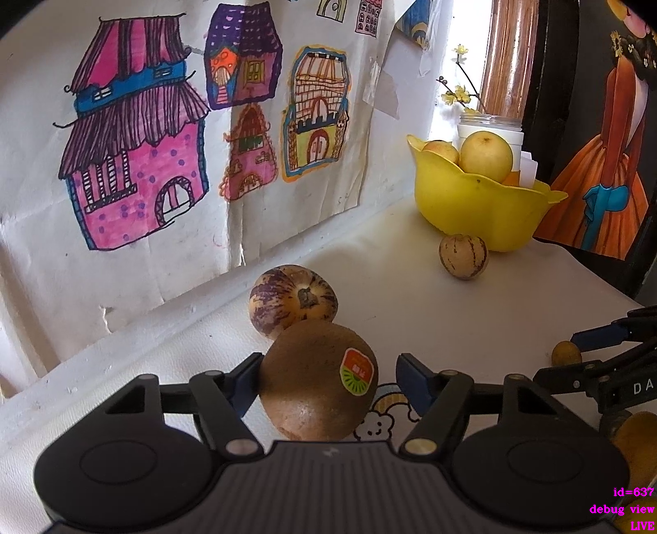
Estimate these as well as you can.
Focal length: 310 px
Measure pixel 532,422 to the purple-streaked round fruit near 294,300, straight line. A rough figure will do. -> ~13 centimeters
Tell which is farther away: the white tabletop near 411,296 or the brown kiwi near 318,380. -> the white tabletop
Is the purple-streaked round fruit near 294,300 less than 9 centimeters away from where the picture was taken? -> no
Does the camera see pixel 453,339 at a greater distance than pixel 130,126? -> yes
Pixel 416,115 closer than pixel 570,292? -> no
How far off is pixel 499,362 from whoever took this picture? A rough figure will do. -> ~20 centimeters
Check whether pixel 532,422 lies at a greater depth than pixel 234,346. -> no
